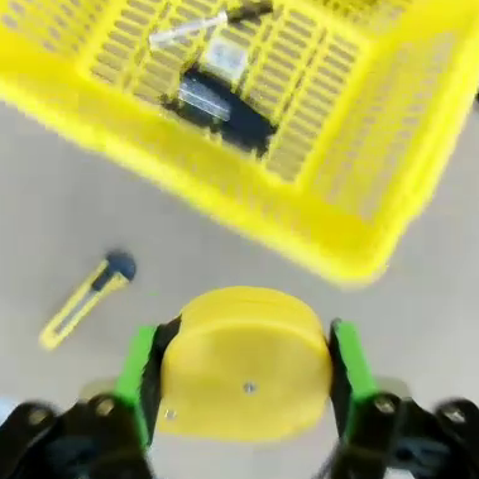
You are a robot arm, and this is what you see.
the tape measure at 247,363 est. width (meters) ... 0.048
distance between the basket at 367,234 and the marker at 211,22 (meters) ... 0.274
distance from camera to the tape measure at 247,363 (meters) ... 0.124
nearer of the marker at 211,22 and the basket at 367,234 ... basket
